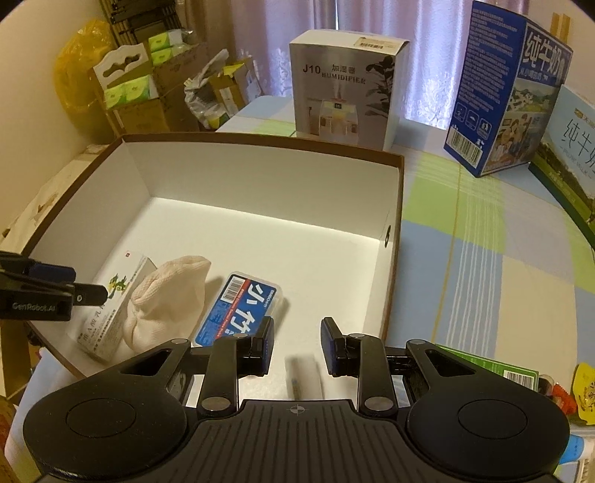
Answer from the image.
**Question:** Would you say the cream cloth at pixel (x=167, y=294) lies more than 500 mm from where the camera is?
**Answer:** No.

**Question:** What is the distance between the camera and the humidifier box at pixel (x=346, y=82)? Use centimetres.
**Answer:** ~27.8 cm.

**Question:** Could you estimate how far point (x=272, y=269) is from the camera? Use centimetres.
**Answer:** ~28.8 cm.

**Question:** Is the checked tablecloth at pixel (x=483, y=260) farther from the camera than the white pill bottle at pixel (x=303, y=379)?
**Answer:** Yes.

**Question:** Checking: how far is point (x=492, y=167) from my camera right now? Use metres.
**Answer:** ~0.353 m.

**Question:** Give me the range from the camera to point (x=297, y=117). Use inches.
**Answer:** ~13.9 in.

